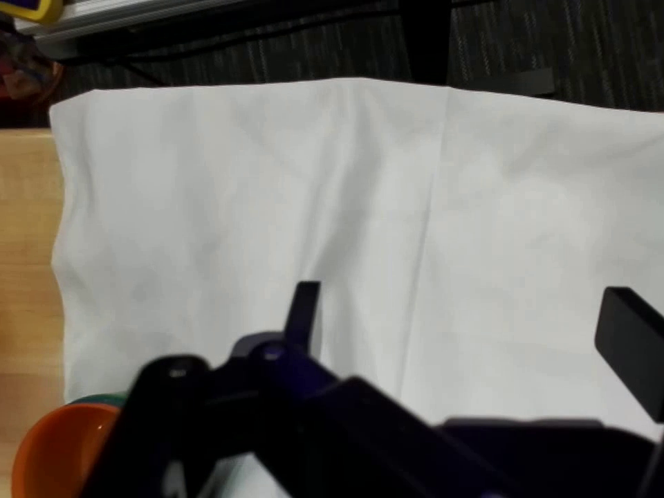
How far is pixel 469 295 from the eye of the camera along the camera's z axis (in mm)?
330

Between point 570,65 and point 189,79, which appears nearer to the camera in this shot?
point 570,65

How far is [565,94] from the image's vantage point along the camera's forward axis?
1281 mm

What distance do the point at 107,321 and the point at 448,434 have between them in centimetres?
34.5

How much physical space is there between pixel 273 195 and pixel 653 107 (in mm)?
1277

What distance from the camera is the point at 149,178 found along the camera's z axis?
369mm

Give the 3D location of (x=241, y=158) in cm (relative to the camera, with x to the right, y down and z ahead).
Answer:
(-6.2, -6.3, 35.7)

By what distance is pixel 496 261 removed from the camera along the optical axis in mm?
325

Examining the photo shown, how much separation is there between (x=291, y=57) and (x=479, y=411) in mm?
1294

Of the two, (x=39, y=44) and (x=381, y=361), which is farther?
(x=39, y=44)

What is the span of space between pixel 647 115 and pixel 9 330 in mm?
472

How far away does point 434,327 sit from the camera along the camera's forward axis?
0.335 meters

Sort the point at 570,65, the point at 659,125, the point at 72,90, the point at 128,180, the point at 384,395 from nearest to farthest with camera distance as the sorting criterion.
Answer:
the point at 384,395 < the point at 659,125 < the point at 128,180 < the point at 570,65 < the point at 72,90

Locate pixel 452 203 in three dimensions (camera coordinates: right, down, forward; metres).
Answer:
(0.080, -0.030, 0.330)

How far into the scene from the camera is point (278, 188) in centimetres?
35.3

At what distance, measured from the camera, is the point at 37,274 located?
0.400 meters

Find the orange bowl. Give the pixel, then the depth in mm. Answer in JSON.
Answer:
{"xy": [59, 450], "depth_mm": 352}

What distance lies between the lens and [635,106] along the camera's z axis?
1248mm
